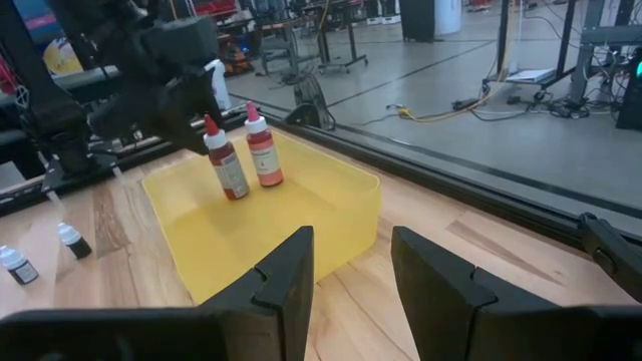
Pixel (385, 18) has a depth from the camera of 4.1 m.
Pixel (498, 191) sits 0.3 m from the camera.
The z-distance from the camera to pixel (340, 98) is 3.4 m.
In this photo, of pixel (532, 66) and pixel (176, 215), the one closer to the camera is pixel (176, 215).
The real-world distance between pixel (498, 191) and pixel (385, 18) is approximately 4.4 m.
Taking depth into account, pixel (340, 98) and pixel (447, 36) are 1.9 m apart.
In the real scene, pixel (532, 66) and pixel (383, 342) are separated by 3.2 m, point to point.
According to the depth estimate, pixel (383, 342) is 0.2 m from the camera.
